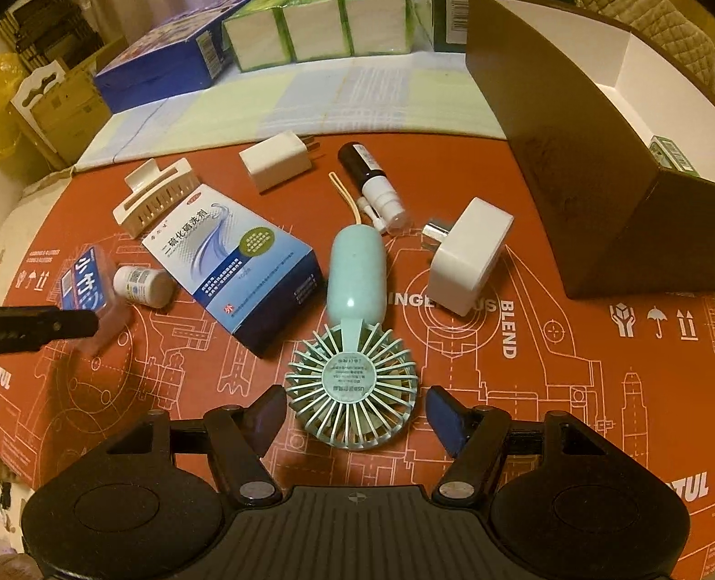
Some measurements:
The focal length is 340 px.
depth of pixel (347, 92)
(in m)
0.333 m
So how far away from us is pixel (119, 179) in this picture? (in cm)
32.7 cm
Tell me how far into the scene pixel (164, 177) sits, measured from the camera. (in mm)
273 mm
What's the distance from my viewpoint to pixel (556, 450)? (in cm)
6.3 cm
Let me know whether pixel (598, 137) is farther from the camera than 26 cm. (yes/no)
no
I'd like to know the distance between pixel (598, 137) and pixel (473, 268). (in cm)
10.3 cm
